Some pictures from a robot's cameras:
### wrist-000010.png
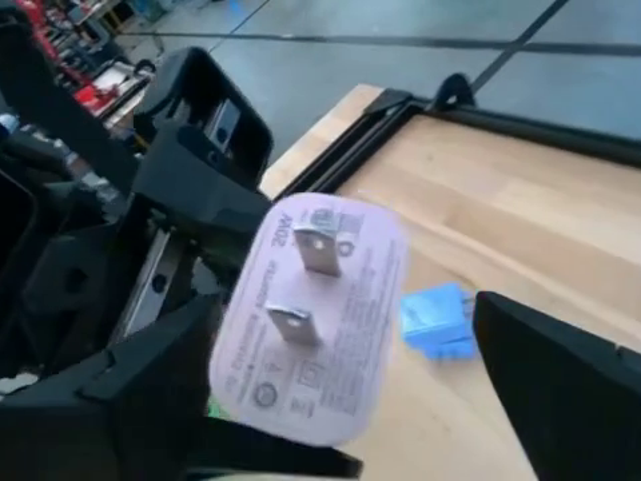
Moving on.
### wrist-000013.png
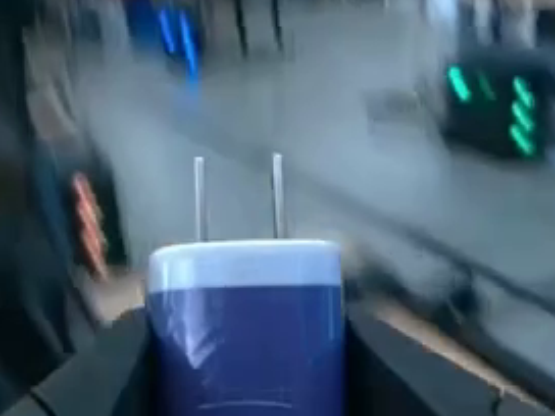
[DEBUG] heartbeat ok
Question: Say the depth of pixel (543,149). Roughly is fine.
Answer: 136 in

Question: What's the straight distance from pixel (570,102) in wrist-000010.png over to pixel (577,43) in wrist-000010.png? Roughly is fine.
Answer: 16 in

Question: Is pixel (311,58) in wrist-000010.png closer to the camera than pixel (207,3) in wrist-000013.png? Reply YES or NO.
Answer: YES

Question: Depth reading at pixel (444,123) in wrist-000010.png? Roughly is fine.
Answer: 24 in

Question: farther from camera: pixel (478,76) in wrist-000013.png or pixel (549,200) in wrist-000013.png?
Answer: Pixel (478,76) in wrist-000013.png

